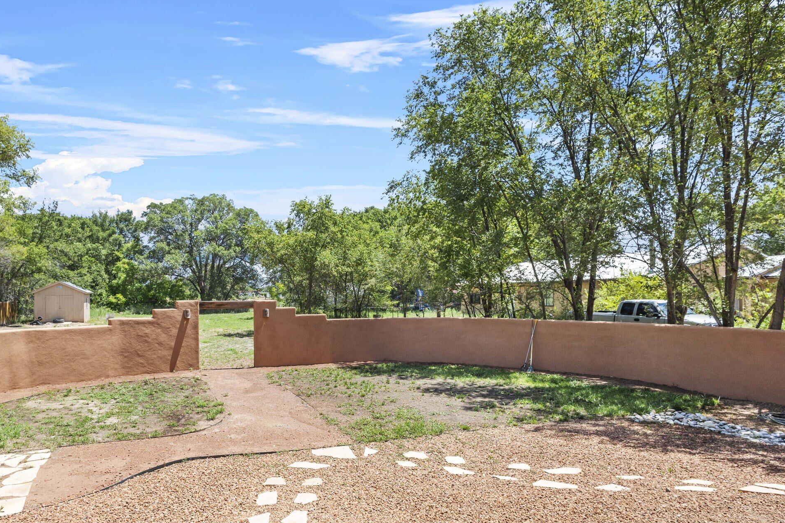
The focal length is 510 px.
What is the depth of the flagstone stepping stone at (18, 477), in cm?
462.5
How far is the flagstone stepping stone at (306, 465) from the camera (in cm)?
482.0
